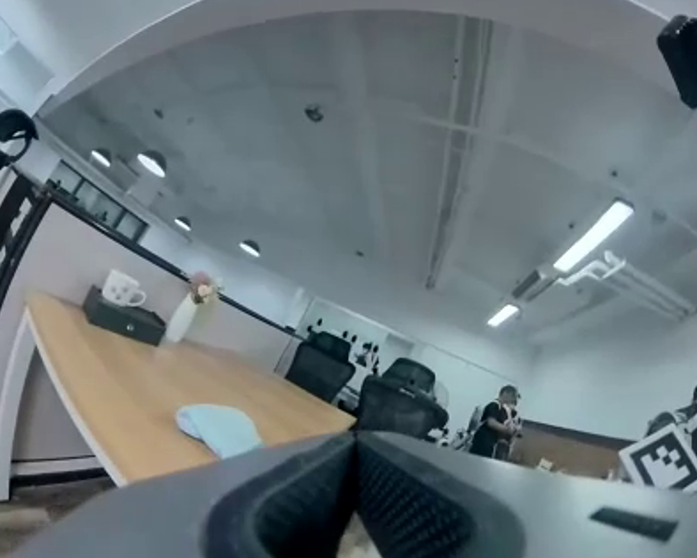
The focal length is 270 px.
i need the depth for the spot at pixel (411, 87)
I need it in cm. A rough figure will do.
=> About 230 cm.
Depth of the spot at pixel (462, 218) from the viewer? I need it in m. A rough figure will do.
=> Somewhere near 3.40 m.
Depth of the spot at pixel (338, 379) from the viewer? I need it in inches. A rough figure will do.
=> Approximately 75 in.
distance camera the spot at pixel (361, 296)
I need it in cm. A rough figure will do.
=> I'd say 542 cm.
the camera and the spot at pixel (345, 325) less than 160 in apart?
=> No
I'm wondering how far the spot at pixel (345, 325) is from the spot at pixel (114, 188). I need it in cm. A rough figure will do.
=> roughly 589 cm
